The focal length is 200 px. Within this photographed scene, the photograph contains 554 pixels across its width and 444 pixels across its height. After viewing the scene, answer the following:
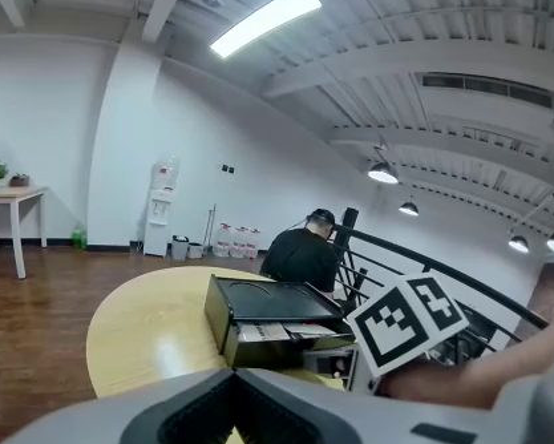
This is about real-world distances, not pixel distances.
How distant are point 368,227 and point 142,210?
624.6 centimetres

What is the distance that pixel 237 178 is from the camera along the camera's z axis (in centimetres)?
313.2

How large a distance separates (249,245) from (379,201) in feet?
14.612

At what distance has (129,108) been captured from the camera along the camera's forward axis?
1810 mm

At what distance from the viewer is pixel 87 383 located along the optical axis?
0.453 meters

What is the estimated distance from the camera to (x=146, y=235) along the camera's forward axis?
6.956 feet

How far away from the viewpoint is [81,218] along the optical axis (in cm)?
175.5

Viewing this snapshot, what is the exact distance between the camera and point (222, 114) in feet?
9.042

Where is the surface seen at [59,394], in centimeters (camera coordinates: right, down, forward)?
(-91.2, 69.7, 32.4)

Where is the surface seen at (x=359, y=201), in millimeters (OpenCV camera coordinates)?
(2255, -605, 5639)

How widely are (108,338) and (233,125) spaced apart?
3.164 metres

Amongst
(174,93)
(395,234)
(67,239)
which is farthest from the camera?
(395,234)

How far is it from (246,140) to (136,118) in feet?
5.268

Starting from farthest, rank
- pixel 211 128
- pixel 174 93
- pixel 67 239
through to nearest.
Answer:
pixel 211 128 → pixel 174 93 → pixel 67 239

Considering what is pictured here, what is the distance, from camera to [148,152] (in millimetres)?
2181

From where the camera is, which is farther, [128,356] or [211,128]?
[211,128]

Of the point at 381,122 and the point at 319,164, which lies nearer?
the point at 381,122

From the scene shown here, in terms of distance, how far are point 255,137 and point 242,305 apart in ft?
10.708

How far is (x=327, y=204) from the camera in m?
4.683

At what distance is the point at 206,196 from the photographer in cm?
283.9

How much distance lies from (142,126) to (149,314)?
2472 mm

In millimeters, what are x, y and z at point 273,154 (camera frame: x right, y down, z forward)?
(-46, -1139, 3477)
